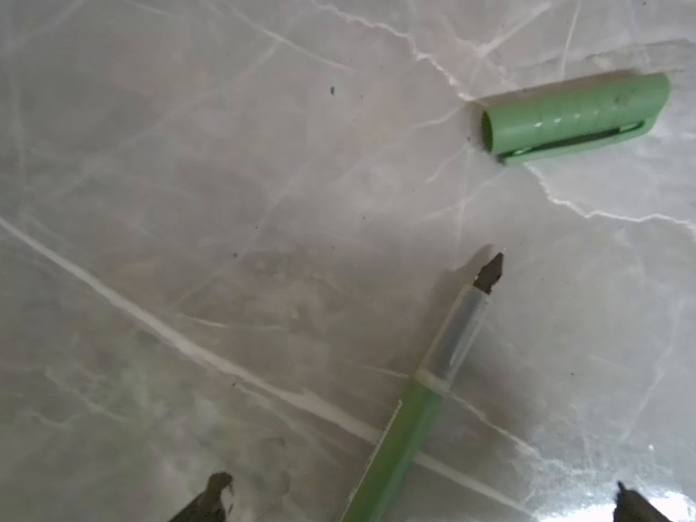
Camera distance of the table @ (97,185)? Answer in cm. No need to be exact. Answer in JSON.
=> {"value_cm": 14}
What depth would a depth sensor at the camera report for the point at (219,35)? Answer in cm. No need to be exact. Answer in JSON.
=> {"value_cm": 14}
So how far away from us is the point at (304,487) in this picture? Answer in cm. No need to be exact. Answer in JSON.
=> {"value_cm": 12}
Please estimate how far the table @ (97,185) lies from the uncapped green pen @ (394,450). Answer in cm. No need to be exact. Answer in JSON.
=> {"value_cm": 12}
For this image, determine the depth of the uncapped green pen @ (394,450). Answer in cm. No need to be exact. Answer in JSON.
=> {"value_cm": 11}
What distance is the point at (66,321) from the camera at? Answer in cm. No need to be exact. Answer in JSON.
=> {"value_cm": 14}
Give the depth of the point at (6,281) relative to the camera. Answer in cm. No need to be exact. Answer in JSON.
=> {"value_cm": 14}
